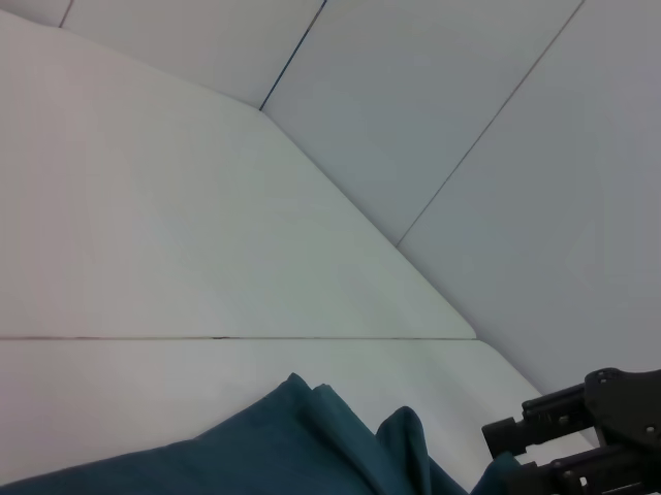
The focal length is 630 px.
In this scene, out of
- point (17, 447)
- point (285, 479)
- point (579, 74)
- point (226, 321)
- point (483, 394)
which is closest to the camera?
point (17, 447)

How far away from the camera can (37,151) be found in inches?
21.41

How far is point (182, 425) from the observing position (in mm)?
374

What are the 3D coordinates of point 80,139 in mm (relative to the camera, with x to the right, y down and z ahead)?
(-234, -108, 611)

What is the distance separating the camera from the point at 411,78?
94.3cm

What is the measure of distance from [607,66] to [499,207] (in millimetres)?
213

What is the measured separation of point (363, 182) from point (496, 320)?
30.0 cm

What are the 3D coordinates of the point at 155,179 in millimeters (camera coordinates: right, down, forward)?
(-169, -72, 636)

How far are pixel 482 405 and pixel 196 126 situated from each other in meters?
0.508

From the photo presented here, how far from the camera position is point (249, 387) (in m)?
0.441

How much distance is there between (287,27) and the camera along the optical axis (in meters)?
1.041

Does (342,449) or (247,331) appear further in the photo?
(247,331)

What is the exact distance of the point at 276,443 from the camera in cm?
40.3

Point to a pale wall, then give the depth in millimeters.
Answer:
(465, 124), 885 millimeters

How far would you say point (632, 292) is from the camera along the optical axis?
29.11 inches

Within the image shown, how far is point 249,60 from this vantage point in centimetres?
103.9

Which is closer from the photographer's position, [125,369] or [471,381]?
[125,369]

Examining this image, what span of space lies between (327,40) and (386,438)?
30.03 inches
